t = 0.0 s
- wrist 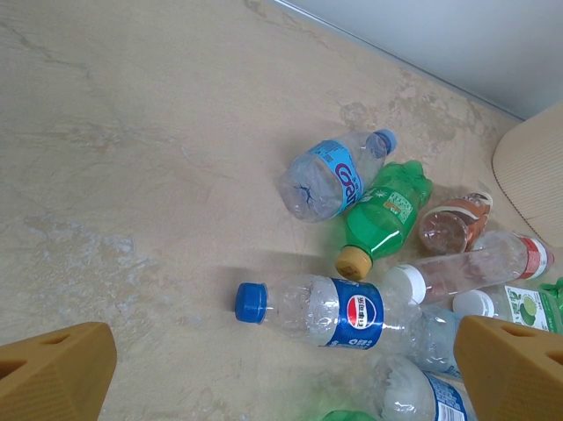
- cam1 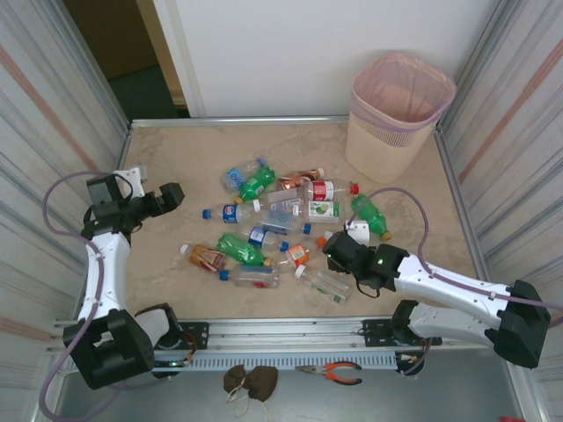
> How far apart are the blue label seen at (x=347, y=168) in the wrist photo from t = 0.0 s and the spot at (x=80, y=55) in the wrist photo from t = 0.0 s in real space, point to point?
26.1 cm
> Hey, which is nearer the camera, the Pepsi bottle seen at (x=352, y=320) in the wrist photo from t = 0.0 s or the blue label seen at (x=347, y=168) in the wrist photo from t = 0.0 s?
the Pepsi bottle
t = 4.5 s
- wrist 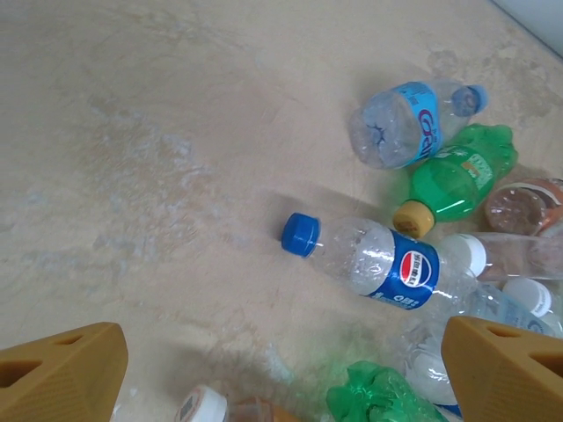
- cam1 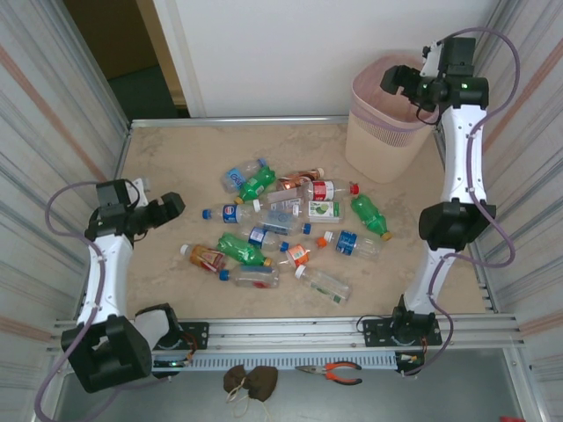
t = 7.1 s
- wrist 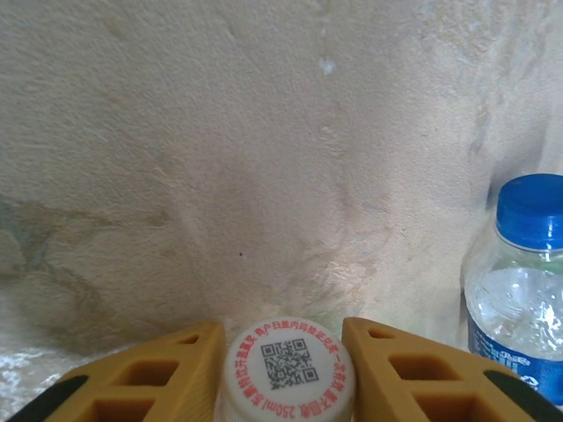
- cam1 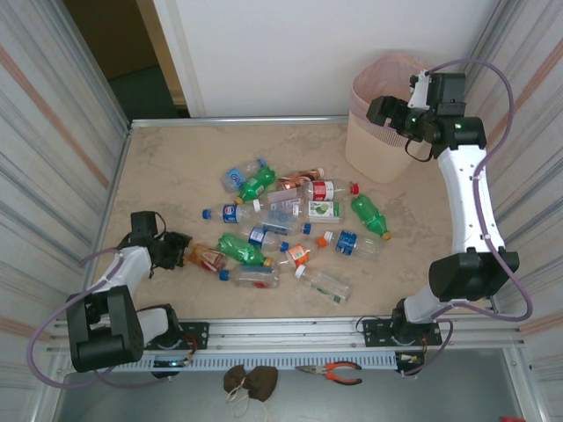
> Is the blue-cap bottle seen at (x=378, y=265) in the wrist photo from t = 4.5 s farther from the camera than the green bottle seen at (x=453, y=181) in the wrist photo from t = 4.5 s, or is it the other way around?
the green bottle
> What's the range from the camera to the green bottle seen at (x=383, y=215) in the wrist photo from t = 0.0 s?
32.6 cm
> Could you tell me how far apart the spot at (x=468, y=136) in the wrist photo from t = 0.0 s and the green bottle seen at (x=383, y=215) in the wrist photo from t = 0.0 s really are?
36.5 cm
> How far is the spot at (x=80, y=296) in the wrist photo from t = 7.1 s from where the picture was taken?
7.5 cm
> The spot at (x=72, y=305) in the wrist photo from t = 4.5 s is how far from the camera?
20.2 cm
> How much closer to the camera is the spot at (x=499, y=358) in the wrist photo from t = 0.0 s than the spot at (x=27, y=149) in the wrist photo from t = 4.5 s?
12.9 cm
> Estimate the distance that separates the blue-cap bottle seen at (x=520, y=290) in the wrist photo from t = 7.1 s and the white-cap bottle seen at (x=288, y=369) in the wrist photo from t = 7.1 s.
13.1 cm
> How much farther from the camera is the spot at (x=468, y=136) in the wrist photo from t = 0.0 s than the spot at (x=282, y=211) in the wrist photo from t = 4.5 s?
30.8 cm
